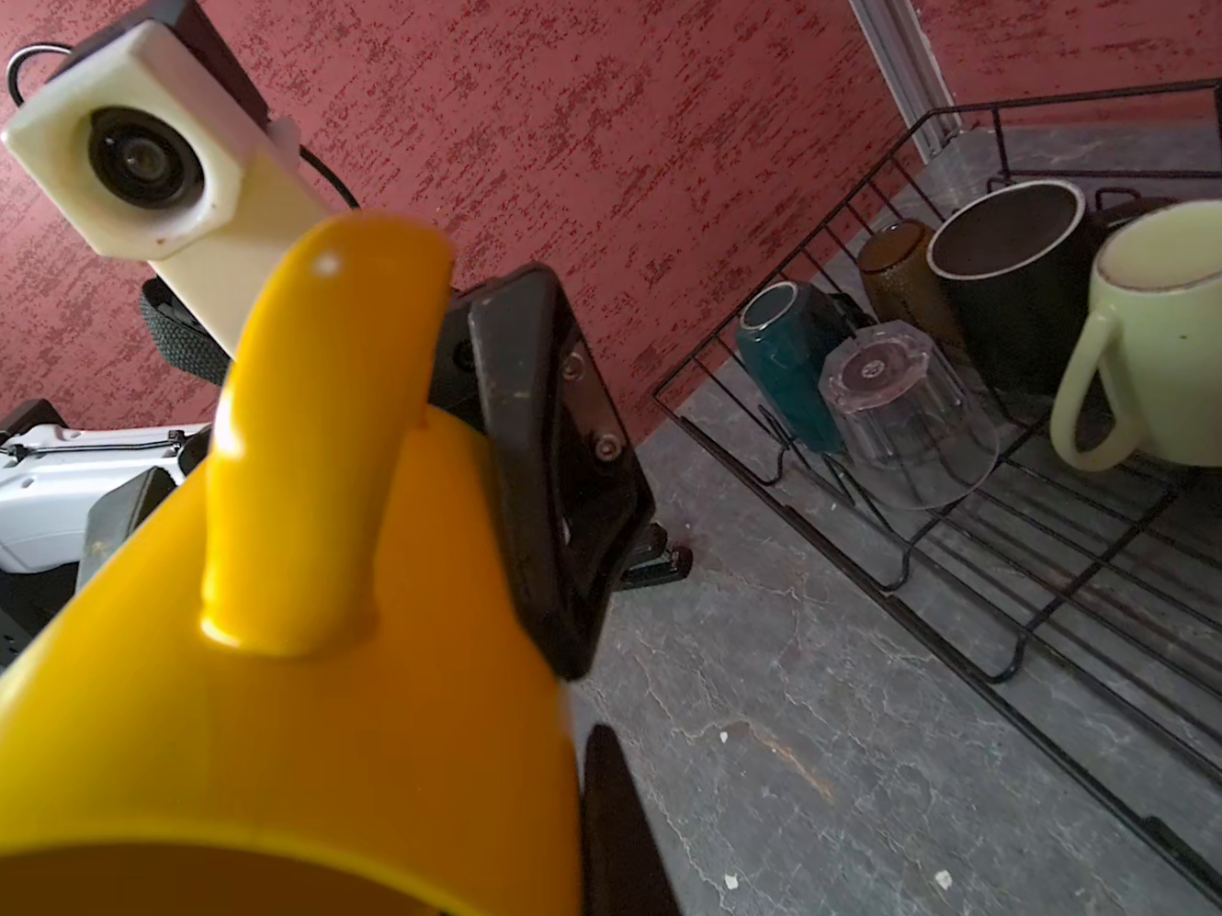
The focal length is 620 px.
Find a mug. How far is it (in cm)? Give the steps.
Pixel: (1211, 349)
Opposite edges: (1192, 201), (1200, 466)
Span in the image = √((1200 − 1192)² + (466 − 201)²) = 265 px
Actual span ≈ 12.2 cm
Distance from the camera = focal length × actual span / span in the image = 620 × 12.2 / 265 = 28.5 cm
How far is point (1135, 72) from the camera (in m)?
0.517
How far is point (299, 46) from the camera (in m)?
0.576
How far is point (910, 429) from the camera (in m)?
0.377
